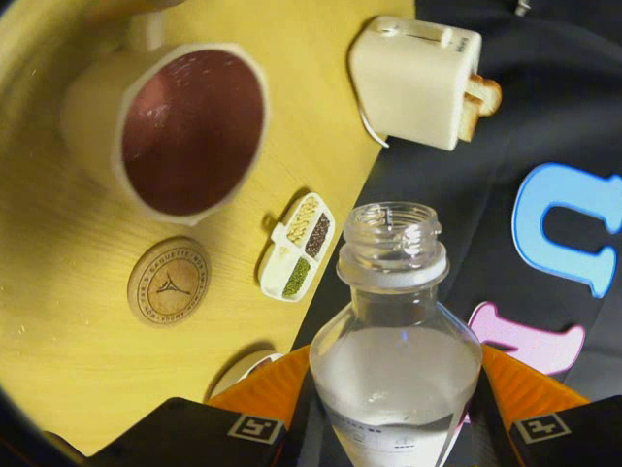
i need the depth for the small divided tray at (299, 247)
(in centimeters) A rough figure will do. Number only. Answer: 41
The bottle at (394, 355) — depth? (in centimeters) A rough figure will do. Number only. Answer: 9
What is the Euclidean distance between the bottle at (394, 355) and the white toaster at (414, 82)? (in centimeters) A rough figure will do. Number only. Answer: 36
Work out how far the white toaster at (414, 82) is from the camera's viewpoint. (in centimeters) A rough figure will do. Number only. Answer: 32
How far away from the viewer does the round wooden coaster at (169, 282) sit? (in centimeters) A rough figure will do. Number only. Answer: 25
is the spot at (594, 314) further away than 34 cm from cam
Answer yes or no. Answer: Yes.
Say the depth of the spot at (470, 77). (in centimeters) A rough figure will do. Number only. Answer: 35
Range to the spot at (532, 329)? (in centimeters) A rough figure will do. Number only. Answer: 53
